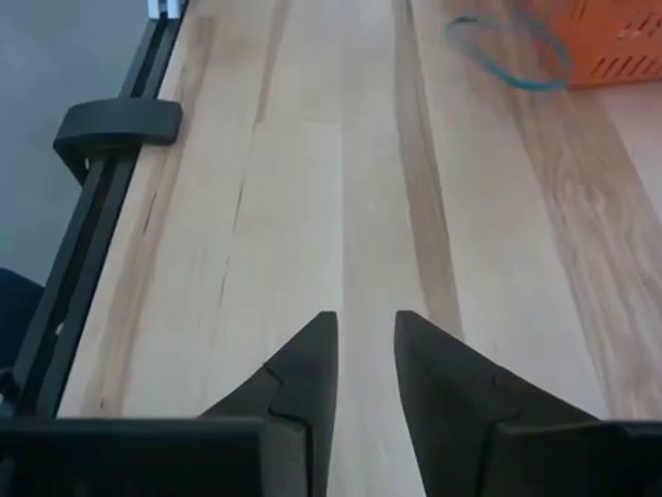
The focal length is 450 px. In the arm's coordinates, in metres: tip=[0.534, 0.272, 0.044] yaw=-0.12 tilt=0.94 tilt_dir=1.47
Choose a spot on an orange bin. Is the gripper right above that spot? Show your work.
Orange bin: pixel (636, 40)
Going straight down, the gripper lands at: (360, 390)
Error right in the picture ≈ 0.132 m
Error up in the picture ≈ 0.150 m
Picture right, in the arm's axes = (cos(yaw), sin(yaw)) = (cos(-0.12), sin(-0.12)) = (0.993, -0.120)
Picture up, in the arm's axes = (-sin(yaw), cos(yaw)) = (0.120, 0.993)
Move = error right * picture right + error up * picture up = 0.132 * (0.993, -0.120) + 0.150 * (0.120, 0.993) = (0.149, 0.133) m
Target = tip + move = (0.534, 0.272) + (0.149, 0.133) = (0.683, 0.405) m
Distance to move = sqrt(0.149^2 + 0.133^2) = 0.200 m
Lined up (within 0.02 m)? 0.200 >= 0.02, so no
